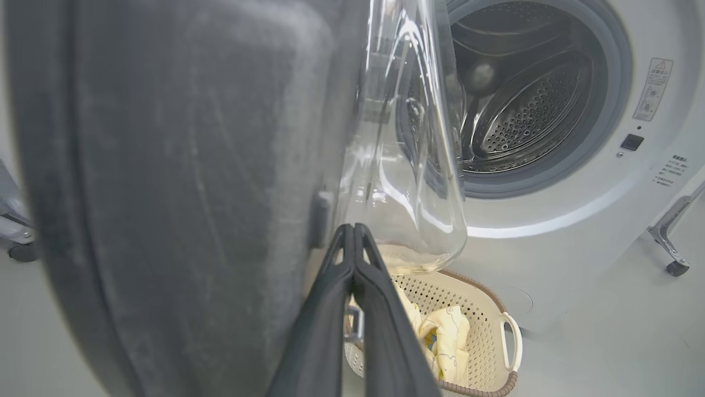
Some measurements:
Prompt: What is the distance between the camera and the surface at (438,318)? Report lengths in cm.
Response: 51.2 cm

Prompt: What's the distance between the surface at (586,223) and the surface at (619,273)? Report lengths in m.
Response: 0.650 m

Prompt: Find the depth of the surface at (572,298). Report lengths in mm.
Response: 503 mm

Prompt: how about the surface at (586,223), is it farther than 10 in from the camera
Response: Yes

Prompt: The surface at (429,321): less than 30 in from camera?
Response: Yes

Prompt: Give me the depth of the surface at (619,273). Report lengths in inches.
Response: 32.4 in

